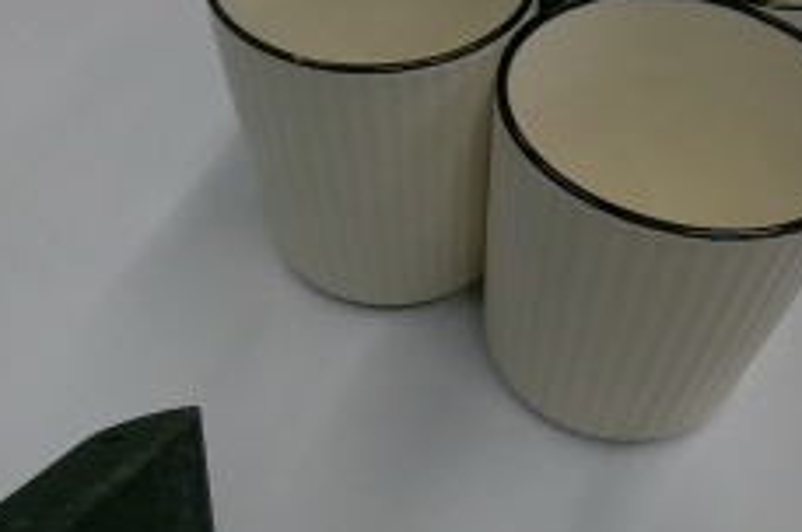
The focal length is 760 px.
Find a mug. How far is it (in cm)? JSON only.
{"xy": [684, 148], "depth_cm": 23.2}
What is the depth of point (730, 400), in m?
0.247
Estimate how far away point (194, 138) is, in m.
0.298
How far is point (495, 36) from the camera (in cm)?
18.4
